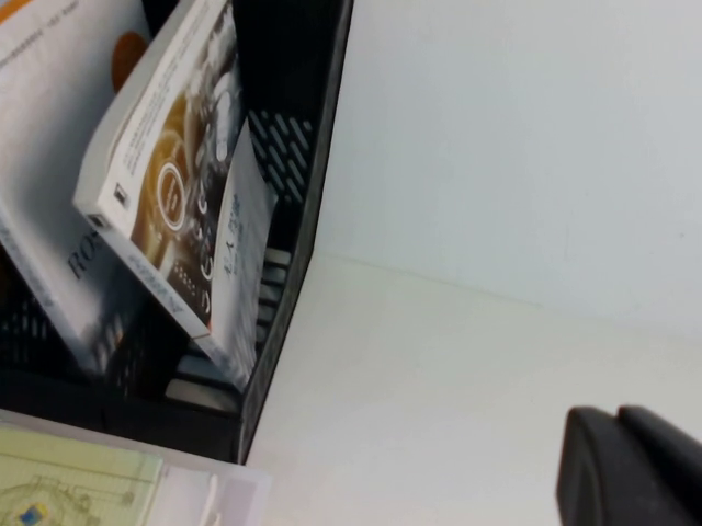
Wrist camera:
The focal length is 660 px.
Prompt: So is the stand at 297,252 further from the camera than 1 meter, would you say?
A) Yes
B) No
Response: B

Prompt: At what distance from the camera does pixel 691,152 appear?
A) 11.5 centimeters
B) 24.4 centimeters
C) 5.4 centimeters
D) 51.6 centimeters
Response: D

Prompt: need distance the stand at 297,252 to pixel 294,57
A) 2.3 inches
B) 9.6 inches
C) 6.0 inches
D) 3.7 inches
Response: C

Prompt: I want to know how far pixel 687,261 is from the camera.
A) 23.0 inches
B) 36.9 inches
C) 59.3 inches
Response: A

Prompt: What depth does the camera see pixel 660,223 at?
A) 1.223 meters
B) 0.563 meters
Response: B

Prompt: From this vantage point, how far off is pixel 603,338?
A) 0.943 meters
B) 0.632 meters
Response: B

